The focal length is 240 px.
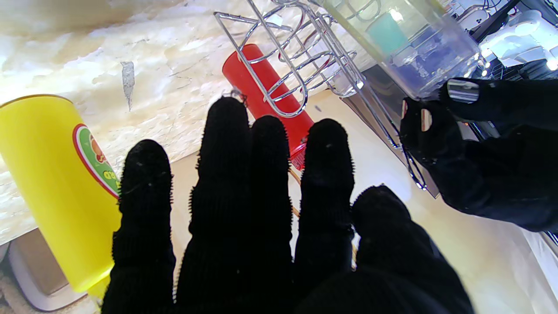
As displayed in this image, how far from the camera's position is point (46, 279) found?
0.300 m

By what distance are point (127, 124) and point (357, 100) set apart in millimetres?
655

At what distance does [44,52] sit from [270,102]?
13.5cm

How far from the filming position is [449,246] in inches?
23.52

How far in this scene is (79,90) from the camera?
6.30 inches

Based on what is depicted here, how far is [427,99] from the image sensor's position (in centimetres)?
14.4

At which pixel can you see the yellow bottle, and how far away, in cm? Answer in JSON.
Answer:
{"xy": [52, 182], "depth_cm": 13.3}

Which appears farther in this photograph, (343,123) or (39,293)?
(343,123)

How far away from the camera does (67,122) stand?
15.0 cm

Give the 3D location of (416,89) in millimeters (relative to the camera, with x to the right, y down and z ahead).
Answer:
(91, -41, 146)

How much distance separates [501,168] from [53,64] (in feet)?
0.887

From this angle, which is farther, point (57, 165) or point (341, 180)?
point (57, 165)

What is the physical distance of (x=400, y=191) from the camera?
24.40 inches

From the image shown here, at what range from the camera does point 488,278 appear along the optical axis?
1.974ft

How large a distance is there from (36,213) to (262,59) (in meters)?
0.203

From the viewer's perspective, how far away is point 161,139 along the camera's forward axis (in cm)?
31.8

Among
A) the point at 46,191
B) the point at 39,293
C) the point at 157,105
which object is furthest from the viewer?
the point at 39,293

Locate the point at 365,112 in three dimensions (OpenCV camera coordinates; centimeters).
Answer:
(29.3, -13.2, 71.7)
